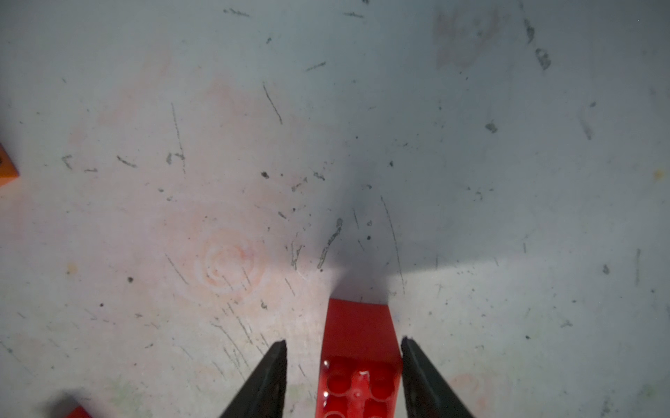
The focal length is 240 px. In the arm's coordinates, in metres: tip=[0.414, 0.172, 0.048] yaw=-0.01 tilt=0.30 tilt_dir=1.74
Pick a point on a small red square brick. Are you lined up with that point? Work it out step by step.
Small red square brick: pixel (358, 362)
Where the gripper would land: (339, 349)
Gap right in the image ≈ 0.007 m
Gap up in the image ≈ 0.004 m
Image right, in the arm's axes = (cos(yaw), sin(yaw)) = (cos(-0.01), sin(-0.01)) = (1.000, -0.010)
Image up, in the arm's axes = (-sin(yaw), cos(yaw)) = (0.010, 1.000)
Move = gap right × image right + gap up × image up = 0.007 × (1.000, -0.010) + 0.004 × (0.010, 1.000) = (0.007, 0.004) m
New position = tip + move = (0.414, 0.172) + (0.007, 0.004) = (0.421, 0.176) m
Distance to move = √(0.007² + 0.004²) = 0.008 m
Lined up (within 0.02 m)? 0.008 < 0.02, so yes
